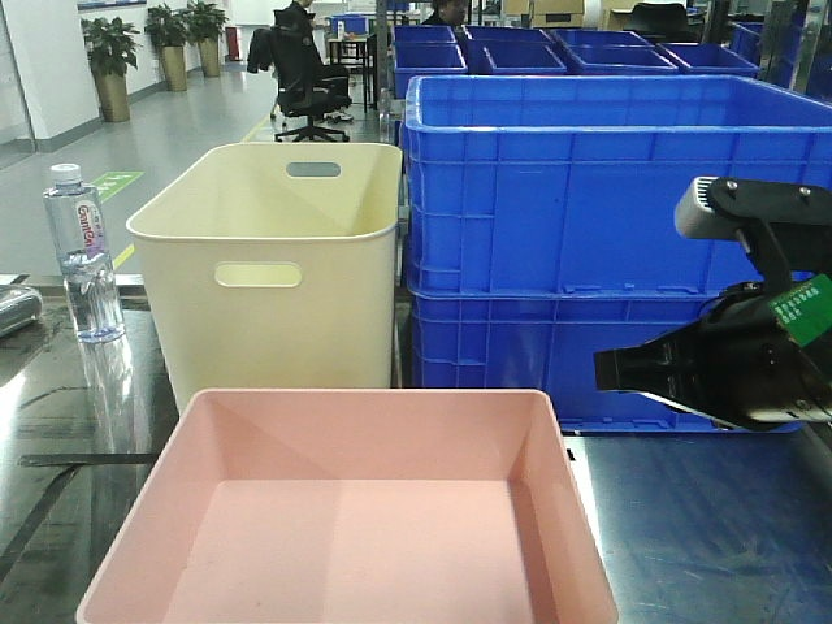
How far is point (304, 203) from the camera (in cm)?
91.5
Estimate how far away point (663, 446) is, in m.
0.688
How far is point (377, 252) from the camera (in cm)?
58.6
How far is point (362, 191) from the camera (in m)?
0.908
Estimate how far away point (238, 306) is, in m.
0.594
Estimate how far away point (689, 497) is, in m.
0.606
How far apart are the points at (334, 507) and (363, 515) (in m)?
0.028
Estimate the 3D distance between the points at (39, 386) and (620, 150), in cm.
70.9
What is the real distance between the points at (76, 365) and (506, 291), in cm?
56.6
